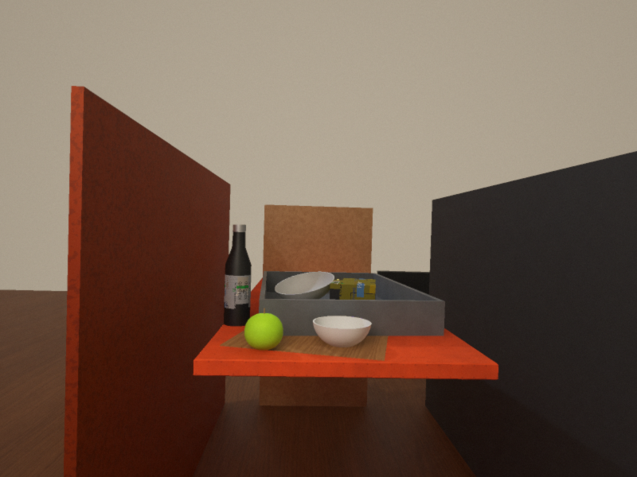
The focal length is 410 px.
- How far does the bowl near (305, 285) lie from the point of view of this shot? Reply in plain English.
- The bowl near (305, 285) sits about 1227 mm away.
- For this image, determine the depth of the bottle near (237, 281). Reply in plain English.
- Close to 924 mm.
- what's the real distance the bowl near (305, 285) to the bottle near (237, 281)
Reply in plain English.
- Looks like 338 mm.
- is the surface at (271, 305) closer than 1100 mm to the camera
- yes
- Is the surface at (487, 281) more remote from the camera than the surface at (284, 323)?
- yes
